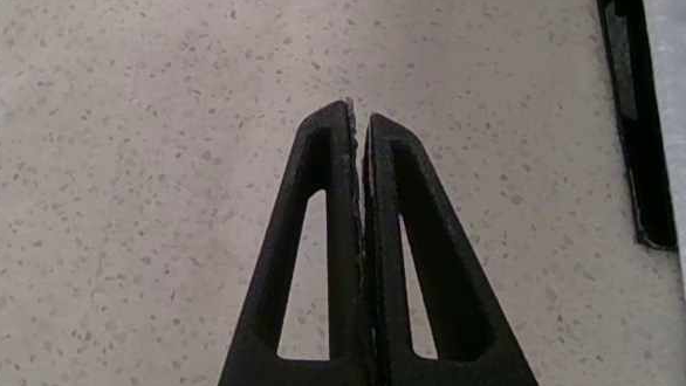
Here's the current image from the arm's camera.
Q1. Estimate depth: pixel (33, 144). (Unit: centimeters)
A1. 28.6 centimeters

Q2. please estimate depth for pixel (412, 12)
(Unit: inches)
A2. 12.9 inches

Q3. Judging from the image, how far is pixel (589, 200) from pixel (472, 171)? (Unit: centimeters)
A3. 4.5 centimeters

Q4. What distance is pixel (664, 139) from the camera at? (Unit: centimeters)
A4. 30.5 centimeters

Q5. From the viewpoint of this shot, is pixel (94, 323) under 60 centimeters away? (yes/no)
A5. yes

